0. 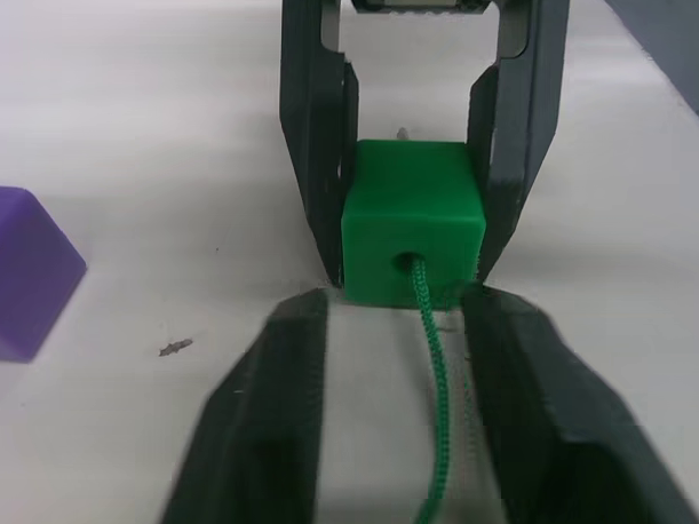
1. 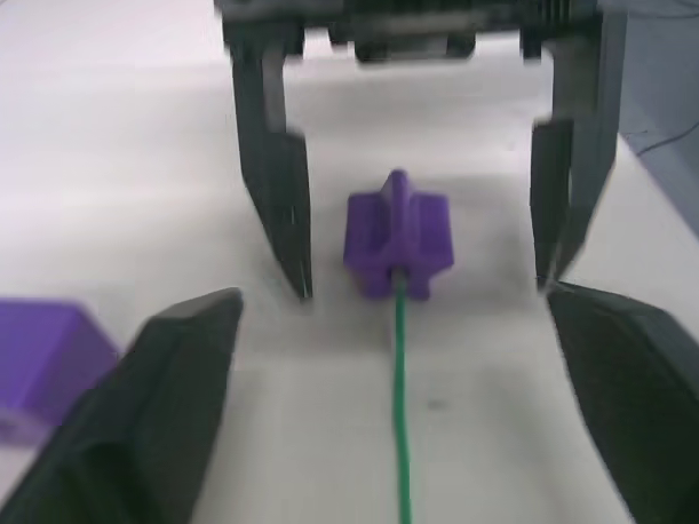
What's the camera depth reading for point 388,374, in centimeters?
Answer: approx. 12.9 cm
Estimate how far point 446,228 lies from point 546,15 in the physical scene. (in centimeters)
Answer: approx. 6.1 cm
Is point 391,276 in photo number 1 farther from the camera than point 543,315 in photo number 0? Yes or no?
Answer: yes
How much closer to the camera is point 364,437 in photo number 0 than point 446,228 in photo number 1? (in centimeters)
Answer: 4.7 cm
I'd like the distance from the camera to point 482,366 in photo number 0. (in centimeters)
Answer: approx. 8.8 cm
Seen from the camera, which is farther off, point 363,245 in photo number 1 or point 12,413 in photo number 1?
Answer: point 363,245 in photo number 1
